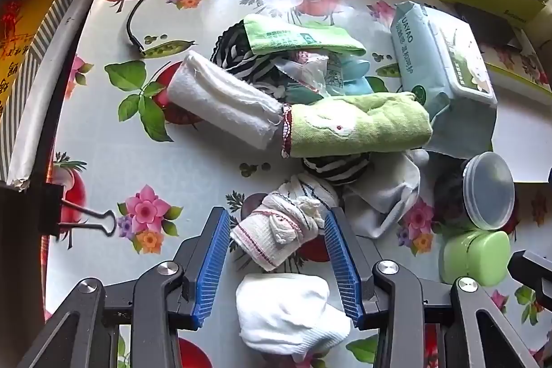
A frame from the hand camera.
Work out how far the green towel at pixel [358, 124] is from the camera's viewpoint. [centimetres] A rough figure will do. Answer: 19 centimetres
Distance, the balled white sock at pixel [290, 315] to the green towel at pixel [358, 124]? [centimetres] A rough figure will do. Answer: 14 centimetres
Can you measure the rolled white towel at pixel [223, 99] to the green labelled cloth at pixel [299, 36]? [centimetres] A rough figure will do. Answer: 8 centimetres
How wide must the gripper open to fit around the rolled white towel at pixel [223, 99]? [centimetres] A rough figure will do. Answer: 4 centimetres
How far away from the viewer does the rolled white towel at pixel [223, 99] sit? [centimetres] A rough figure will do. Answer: 22 centimetres
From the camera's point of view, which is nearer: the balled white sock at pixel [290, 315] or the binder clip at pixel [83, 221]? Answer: The balled white sock
